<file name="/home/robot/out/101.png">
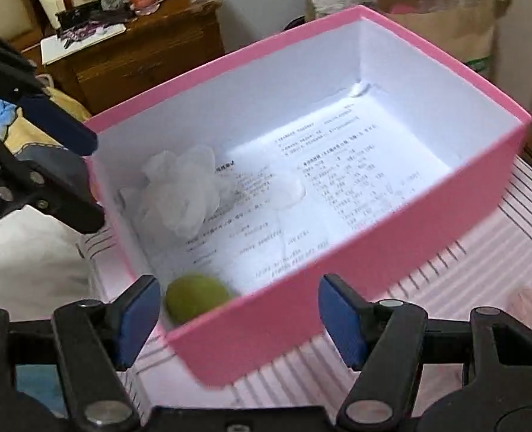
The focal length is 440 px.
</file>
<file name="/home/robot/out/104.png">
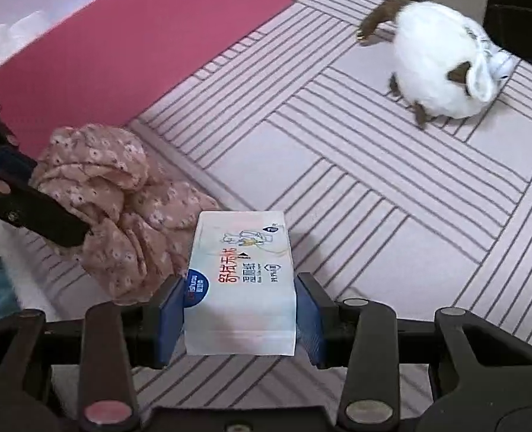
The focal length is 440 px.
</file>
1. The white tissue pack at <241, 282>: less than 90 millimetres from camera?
nope
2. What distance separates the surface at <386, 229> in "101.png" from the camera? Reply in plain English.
250 millimetres, roughly.
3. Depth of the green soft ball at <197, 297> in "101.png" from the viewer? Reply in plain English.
Maybe 310 millimetres.
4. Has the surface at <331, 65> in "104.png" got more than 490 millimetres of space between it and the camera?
nope
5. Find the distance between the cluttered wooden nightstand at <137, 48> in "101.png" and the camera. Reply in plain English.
Estimated at 996 millimetres.
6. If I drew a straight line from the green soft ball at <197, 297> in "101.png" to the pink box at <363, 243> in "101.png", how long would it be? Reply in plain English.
About 129 millimetres, straight-line.
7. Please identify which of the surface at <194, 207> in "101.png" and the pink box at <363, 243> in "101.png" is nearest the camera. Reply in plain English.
The pink box at <363, 243> in "101.png" sits closer.
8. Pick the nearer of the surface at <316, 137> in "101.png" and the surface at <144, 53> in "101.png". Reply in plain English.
The surface at <316, 137> in "101.png" is nearer the lens.
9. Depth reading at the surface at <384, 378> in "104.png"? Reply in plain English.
Roughly 68 millimetres.
